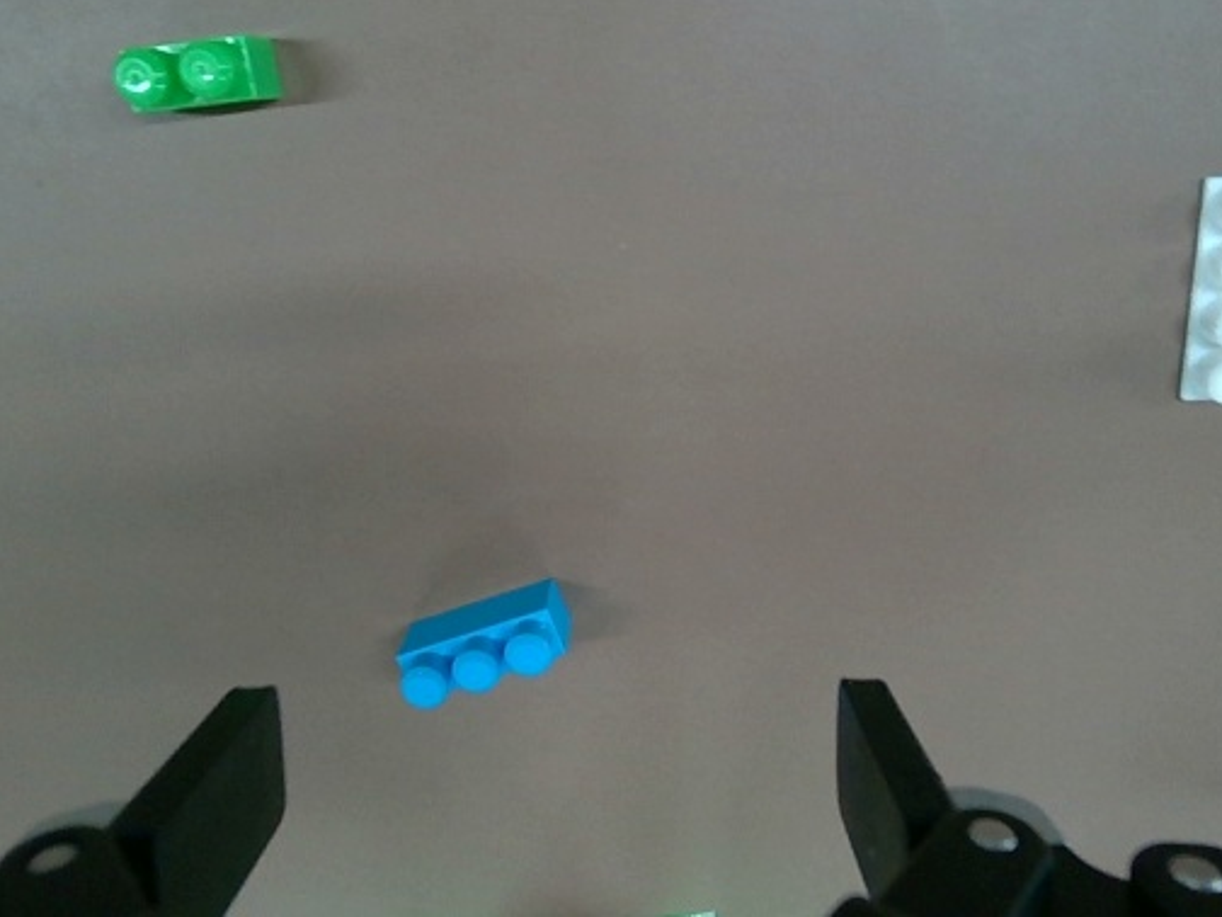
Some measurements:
Vertical direction in the photo, the blue brick at x=483, y=644 to the green brick at x=195, y=76: up.
In this picture, the green brick at x=195, y=76 is positioned, with respect to the blue brick at x=483, y=644, to the left.
